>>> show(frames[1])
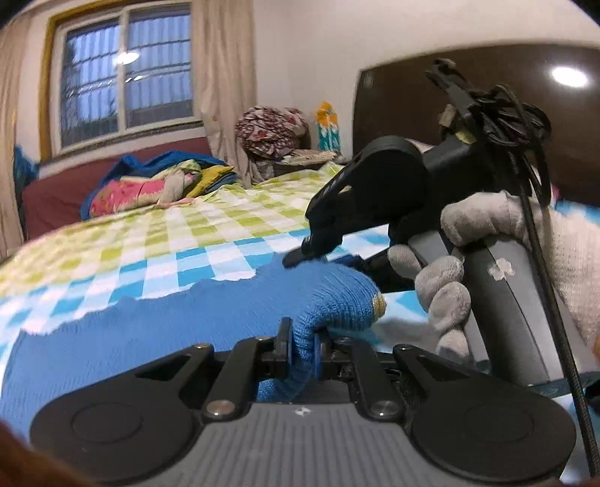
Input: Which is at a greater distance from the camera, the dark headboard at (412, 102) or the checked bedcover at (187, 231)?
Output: Of the pair the dark headboard at (412, 102) and the checked bedcover at (187, 231), the one farther out is the dark headboard.
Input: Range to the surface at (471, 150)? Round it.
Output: Measured from the camera, the surface at (471, 150) is 13 cm away.
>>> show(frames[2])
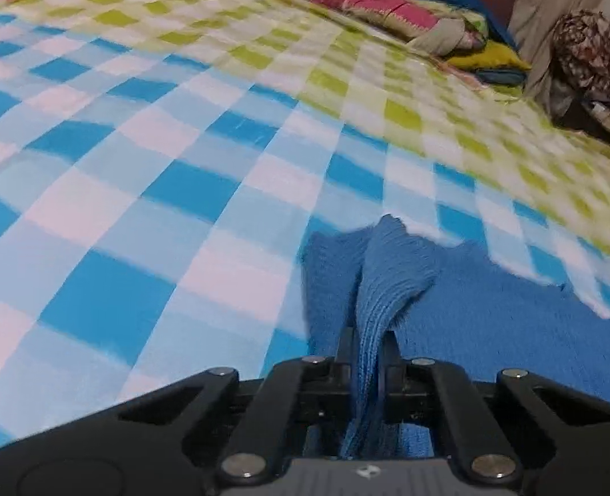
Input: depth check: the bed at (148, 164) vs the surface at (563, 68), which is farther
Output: Seen from the camera, of the bed at (148, 164) and the surface at (563, 68) the further one is the surface at (563, 68).
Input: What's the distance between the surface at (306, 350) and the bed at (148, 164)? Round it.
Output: The segment joining the surface at (306, 350) and the bed at (148, 164) has a length of 17 cm.
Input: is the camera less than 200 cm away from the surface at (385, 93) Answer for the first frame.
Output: Yes
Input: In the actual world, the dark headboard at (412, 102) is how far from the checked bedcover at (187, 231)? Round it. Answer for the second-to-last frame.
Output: The vector from the dark headboard at (412, 102) to the checked bedcover at (187, 231) has a length of 110 cm.
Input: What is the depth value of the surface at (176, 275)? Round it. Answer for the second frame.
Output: The photo places the surface at (176, 275) at a depth of 22 cm.
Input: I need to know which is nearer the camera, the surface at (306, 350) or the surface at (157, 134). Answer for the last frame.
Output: Depth-wise, of the surface at (306, 350) and the surface at (157, 134), the nearer is the surface at (306, 350).
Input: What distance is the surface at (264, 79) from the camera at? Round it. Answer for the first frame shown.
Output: The surface at (264, 79) appears at a camera distance of 201 cm.
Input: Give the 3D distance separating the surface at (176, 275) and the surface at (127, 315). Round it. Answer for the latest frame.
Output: Straight-line distance, the surface at (176, 275) to the surface at (127, 315): 4 cm.
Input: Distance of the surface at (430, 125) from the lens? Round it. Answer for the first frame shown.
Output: Measured from the camera, the surface at (430, 125) is 101 cm away.
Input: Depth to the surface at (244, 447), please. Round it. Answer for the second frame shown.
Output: Along the camera's viewing axis, the surface at (244, 447) is 7 cm out.
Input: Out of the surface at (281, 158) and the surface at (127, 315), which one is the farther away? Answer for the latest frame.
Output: Of the surface at (281, 158) and the surface at (127, 315), the one with the larger depth is the surface at (281, 158).
